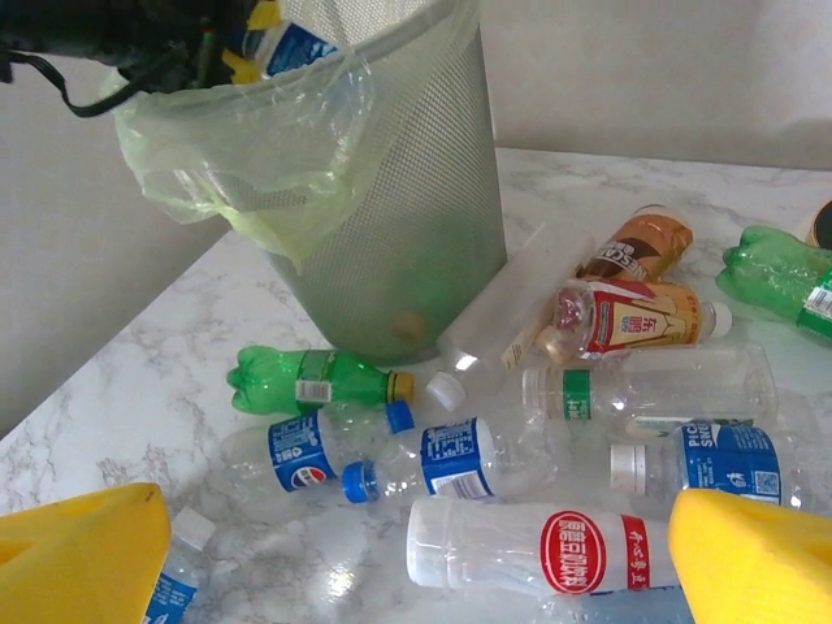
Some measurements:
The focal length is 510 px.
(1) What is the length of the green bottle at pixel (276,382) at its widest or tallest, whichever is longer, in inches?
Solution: It comes to about 6.4 inches.
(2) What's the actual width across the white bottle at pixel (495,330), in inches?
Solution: It measures about 2.4 inches.
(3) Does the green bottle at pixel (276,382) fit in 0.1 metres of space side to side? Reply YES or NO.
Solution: YES
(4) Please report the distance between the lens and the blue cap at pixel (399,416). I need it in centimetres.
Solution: It's roughly 41.2 centimetres from the lens.
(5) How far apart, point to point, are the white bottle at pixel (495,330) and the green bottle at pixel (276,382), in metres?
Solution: 0.194 metres
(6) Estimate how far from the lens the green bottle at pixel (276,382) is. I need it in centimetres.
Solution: 44.3 centimetres, roughly.
